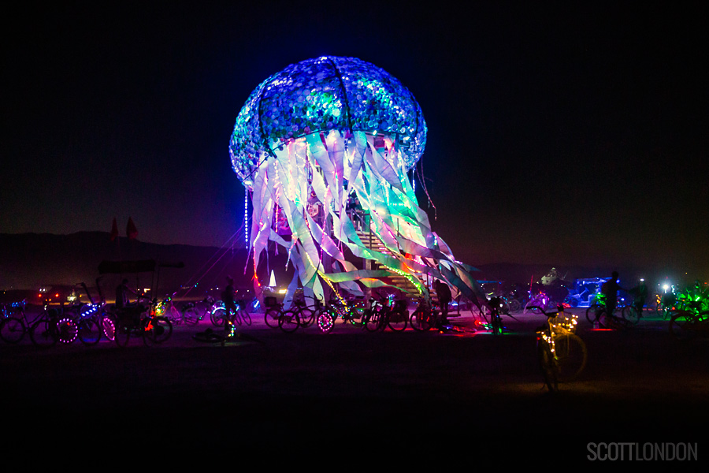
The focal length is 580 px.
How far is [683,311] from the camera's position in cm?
1273

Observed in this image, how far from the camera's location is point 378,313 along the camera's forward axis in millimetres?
16625

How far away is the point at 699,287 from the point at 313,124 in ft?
48.1

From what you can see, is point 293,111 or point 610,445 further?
point 293,111

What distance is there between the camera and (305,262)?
1870 cm

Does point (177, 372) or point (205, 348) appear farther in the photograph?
point (205, 348)

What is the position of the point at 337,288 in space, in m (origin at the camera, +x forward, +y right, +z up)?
(21.70, -0.64, -1.94)

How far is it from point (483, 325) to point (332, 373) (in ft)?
30.1

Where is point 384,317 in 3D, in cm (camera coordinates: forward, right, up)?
(1628, 86, -228)

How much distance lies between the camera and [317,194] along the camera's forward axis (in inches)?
743

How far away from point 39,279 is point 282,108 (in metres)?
69.2

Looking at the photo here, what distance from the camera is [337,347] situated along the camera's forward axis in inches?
484

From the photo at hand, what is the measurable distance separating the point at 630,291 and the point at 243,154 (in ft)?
43.2

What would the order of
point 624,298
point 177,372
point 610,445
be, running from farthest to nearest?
point 624,298
point 177,372
point 610,445

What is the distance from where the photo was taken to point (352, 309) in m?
18.0

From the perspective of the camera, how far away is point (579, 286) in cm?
2903

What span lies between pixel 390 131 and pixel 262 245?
18.6 ft

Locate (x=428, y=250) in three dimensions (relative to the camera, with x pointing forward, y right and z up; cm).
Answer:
(1753, 226, -42)

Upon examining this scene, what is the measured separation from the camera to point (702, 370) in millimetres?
8391

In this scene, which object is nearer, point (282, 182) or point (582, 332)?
point (582, 332)

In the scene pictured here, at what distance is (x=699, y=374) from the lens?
7938 mm

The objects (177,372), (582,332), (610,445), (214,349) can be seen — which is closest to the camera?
(610,445)

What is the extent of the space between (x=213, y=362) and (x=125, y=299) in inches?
304
